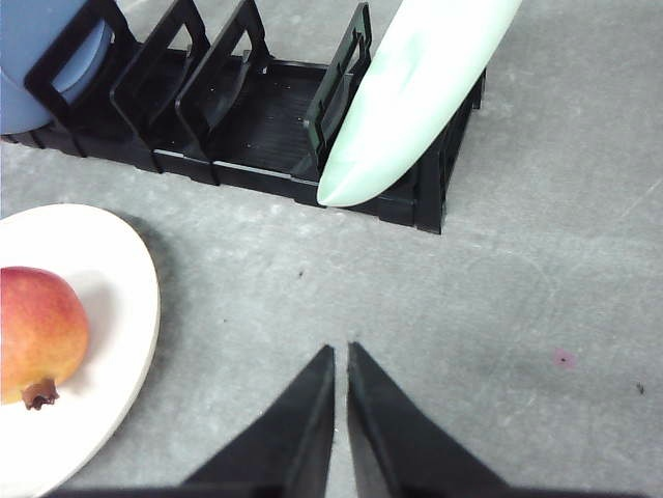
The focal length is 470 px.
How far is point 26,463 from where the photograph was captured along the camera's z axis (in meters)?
0.273

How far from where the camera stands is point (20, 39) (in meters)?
0.314

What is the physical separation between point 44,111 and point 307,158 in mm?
212

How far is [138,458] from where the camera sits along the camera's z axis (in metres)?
0.267

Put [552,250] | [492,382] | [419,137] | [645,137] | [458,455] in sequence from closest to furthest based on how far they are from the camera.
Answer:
[458,455], [419,137], [492,382], [552,250], [645,137]

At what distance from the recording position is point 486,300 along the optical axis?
0.880 feet

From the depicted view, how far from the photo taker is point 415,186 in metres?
0.268

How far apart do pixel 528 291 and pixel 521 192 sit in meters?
0.067

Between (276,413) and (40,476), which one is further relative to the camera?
(40,476)

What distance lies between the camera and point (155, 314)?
0.941 feet

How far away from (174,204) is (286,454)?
0.993ft

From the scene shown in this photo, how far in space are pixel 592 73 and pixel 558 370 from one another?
0.697ft

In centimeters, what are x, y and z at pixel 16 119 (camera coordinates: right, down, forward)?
(-24.1, -9.5, 34.8)

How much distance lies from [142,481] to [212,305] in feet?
0.344

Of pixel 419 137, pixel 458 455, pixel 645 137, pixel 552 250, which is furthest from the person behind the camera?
pixel 645 137

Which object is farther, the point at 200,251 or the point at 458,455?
the point at 200,251

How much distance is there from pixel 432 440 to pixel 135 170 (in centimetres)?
35.5

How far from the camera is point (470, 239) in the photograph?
0.288m

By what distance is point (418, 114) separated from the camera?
0.175m

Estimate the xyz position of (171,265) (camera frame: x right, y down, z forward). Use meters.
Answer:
(-0.116, 0.012, 0.323)

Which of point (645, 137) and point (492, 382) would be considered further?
point (645, 137)

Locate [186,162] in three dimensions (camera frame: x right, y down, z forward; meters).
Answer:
(-0.111, -0.062, 0.339)

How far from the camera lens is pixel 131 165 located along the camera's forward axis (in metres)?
0.375
